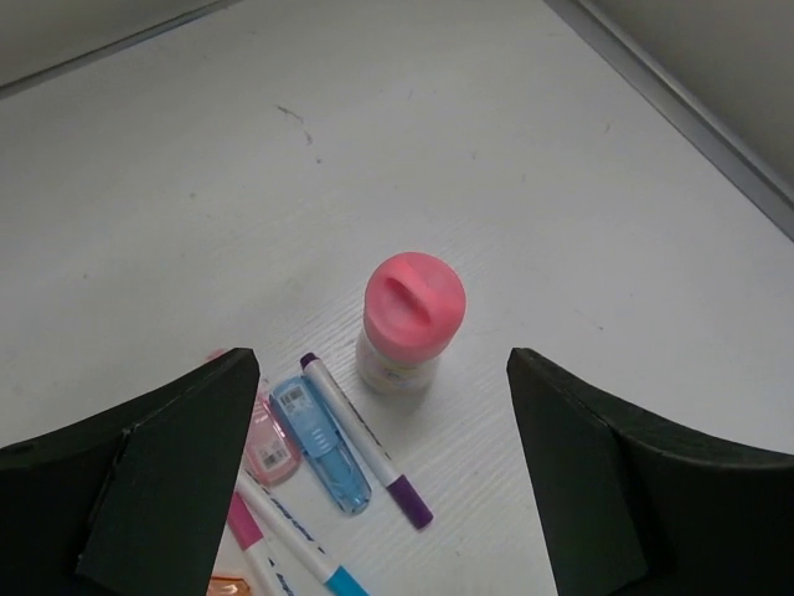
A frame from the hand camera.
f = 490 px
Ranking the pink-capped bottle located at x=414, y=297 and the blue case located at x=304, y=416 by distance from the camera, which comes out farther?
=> Looks like the blue case.
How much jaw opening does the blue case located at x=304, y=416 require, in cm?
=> Around 2.3 centimeters, I'd say.
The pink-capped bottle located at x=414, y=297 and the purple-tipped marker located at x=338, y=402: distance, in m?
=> Around 0.124 meters.
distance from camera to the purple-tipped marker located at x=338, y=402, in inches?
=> Roughly 11.3 inches.
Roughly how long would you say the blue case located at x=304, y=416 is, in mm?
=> Roughly 87 millimeters at its longest.
